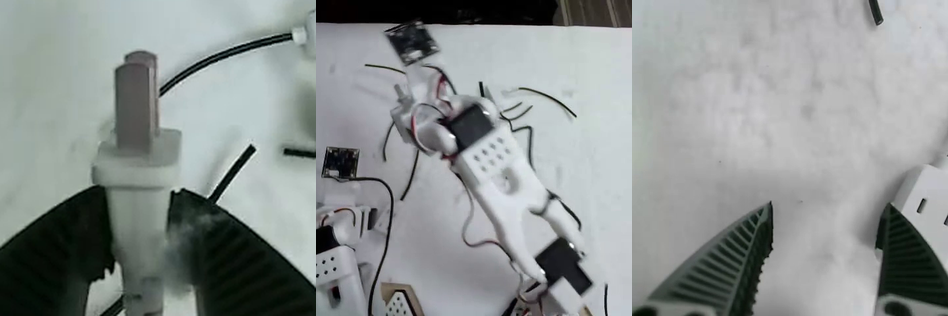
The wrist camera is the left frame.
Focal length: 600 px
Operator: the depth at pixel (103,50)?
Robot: 314 millimetres
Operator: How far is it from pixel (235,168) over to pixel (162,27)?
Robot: 84 millimetres
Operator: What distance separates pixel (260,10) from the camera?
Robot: 311 millimetres
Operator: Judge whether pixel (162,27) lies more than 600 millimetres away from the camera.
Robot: No
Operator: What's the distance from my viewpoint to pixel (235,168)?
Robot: 293 millimetres
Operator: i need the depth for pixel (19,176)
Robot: 305 millimetres
